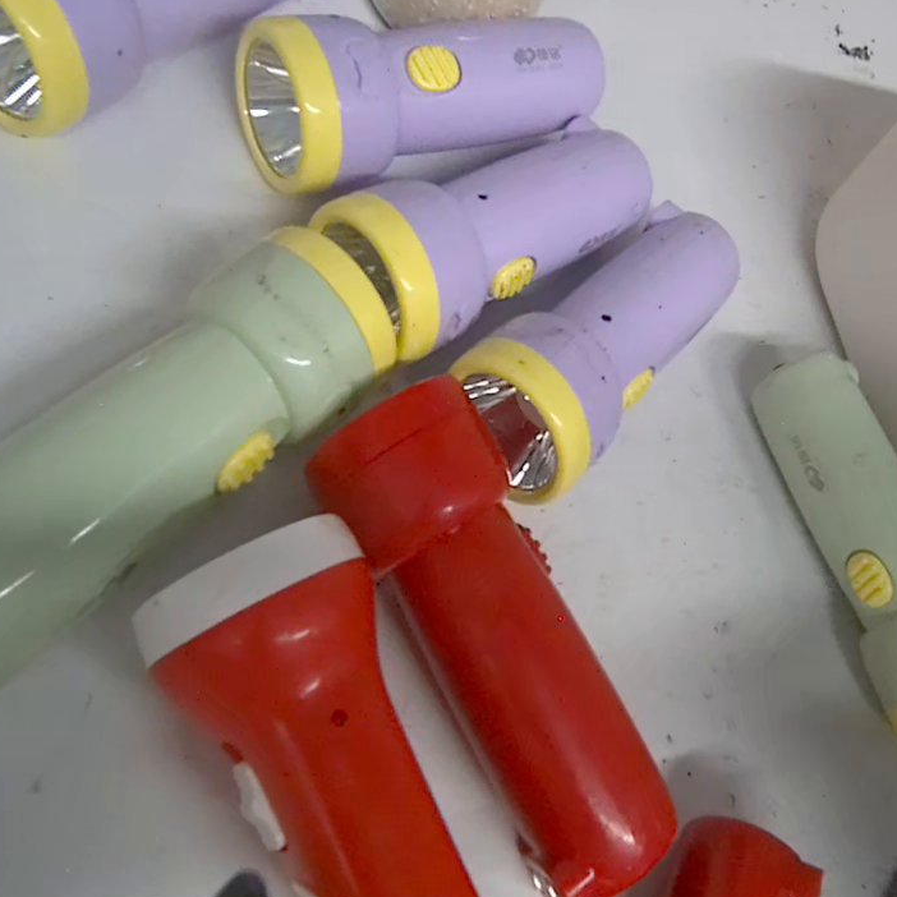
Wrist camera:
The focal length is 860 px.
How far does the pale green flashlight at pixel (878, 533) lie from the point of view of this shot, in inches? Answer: Around 11.0 inches.
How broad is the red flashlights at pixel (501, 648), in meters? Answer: Around 0.035 meters.
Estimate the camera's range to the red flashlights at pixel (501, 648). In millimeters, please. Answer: Around 202 millimeters.
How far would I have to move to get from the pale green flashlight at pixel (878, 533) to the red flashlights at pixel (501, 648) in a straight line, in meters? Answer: Around 0.140 meters.
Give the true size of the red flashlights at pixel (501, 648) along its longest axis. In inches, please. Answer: Around 4.7 inches.
